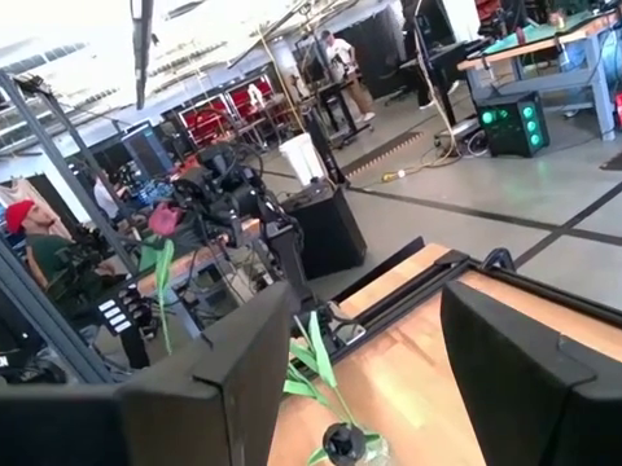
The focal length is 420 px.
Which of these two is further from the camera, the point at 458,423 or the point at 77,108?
the point at 77,108

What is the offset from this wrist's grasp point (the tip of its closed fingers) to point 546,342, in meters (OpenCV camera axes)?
(0.025, 0.001, -0.038)

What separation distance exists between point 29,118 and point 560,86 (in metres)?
3.485

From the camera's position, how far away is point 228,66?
536.7 centimetres

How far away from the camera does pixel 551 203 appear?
2673 mm

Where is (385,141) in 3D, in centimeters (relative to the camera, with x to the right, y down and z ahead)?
(105.1, -128.1, 583.7)

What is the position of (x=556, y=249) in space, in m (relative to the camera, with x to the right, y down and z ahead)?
(1.347, 0.089, 2.233)

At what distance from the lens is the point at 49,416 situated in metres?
0.035

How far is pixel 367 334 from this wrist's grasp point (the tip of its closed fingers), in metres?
0.808

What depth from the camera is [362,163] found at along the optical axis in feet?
18.458

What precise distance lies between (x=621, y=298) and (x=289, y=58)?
4900mm

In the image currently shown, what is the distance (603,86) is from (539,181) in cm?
83.2

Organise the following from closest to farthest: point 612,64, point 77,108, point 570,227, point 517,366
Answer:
point 517,366 → point 570,227 → point 612,64 → point 77,108

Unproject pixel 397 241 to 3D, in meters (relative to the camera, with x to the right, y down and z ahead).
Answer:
(0.669, 0.064, 3.222)

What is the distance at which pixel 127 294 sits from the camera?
2152 millimetres

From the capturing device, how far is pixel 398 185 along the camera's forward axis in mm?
4299

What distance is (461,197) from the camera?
11.038 feet

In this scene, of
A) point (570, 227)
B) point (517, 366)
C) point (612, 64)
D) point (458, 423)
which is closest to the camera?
point (517, 366)

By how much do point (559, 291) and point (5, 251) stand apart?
0.911m

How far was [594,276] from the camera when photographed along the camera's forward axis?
1.925 m

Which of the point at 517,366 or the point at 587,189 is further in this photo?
the point at 587,189

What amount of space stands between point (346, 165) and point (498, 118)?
2472 mm

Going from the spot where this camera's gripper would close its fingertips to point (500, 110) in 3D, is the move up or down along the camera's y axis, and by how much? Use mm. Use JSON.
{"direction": "up", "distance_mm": 1076}

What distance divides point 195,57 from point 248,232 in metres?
5.254

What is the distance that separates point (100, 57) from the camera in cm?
492.7

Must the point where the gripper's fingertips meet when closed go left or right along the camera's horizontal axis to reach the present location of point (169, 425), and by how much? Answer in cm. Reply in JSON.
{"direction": "left", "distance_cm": 2.9}

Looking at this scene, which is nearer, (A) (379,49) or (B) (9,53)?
(B) (9,53)
